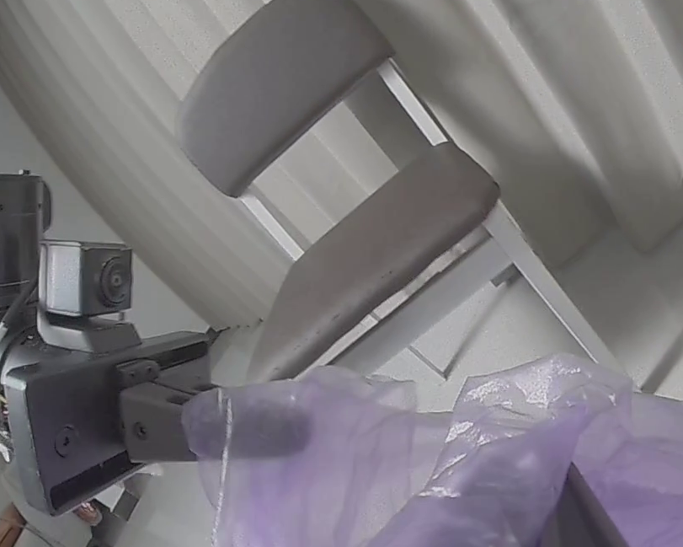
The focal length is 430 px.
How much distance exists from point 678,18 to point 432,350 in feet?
2.977

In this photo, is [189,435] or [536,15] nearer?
[189,435]

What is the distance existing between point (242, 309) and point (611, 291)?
2096 millimetres

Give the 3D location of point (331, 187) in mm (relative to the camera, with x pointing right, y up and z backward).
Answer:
(-33, 227, -1198)

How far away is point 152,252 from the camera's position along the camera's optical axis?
271.7cm

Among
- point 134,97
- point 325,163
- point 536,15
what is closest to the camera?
point 536,15

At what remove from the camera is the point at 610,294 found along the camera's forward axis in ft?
2.398

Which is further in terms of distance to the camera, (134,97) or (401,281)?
(134,97)

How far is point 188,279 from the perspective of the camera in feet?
8.838

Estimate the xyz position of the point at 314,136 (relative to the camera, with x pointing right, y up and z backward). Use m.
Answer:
(-0.078, 0.334, -1.094)

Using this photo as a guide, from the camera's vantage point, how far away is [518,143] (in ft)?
2.534

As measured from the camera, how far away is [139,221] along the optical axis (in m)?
2.450

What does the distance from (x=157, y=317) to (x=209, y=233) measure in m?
1.328

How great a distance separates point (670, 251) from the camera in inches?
26.12

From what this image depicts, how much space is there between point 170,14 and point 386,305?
1.078 meters

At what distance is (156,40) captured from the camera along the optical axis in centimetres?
123.0

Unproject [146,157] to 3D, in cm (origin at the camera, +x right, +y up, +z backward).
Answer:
(-82.8, 45.0, -183.5)

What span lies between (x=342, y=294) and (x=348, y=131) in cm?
63.7

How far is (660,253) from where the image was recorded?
682mm

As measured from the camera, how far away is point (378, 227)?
1.866ft

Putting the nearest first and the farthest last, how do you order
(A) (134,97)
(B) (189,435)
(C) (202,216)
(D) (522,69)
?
(B) (189,435), (D) (522,69), (A) (134,97), (C) (202,216)

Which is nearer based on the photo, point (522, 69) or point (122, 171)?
point (522, 69)

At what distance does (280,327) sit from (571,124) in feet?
1.767
